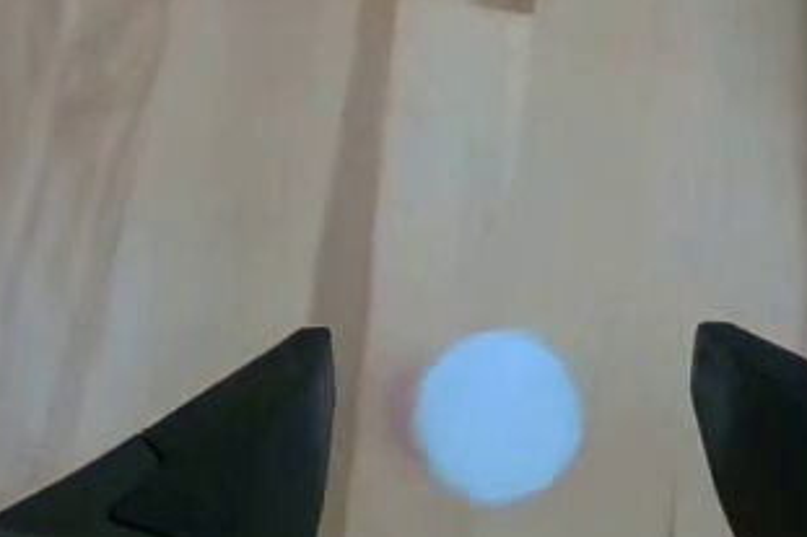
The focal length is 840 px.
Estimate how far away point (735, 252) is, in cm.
20.8
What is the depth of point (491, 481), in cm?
12.7
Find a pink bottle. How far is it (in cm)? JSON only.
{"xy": [496, 421], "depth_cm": 13.0}
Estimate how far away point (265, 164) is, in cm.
19.6
